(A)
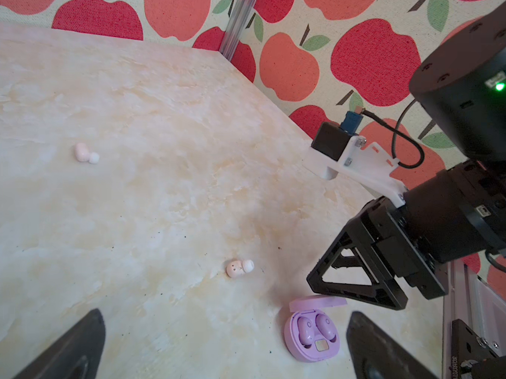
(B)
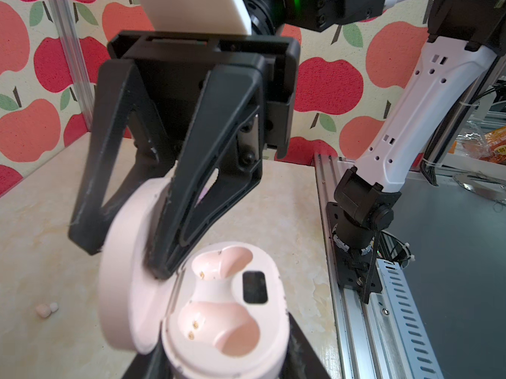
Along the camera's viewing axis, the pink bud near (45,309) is 14 in out.
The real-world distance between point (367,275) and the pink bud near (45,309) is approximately 20 in.
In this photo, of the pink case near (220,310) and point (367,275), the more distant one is point (367,275).
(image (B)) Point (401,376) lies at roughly 14 in from the camera.
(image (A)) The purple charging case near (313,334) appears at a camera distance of 10 in.
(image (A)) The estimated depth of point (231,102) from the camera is 21 in.
